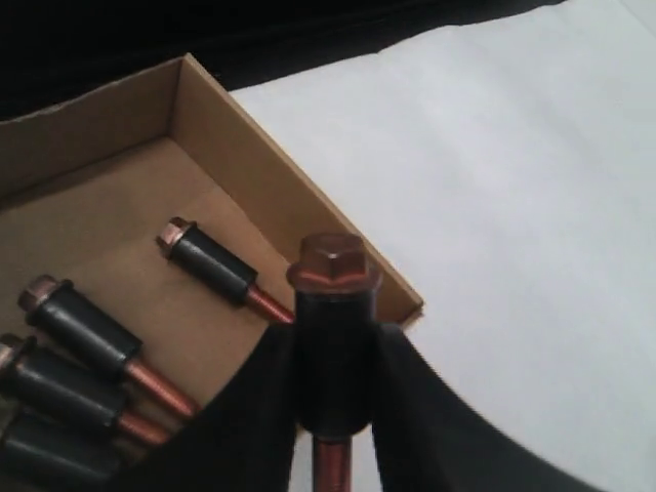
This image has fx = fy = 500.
[INFO] farther one between the spot at 496,108 and the spot at 455,365: The spot at 496,108.
[INFO] farther one between the spot at 248,38 and the spot at 340,320: The spot at 248,38.
[INFO] farther one between the spot at 123,406 and the spot at 310,276: The spot at 123,406.
[INFO] estimated 3D distance, the spot at 455,229 to the spot at 455,365: 9.0 cm.
[INFO] camera depth of the spot at 455,229: 31.6 cm.
[INFO] 3D distance between the spot at 248,38 and the spot at 310,276: 30.1 cm.
[INFO] point-to-point distance the spot at 496,108–the spot at 123,406: 34.7 cm.
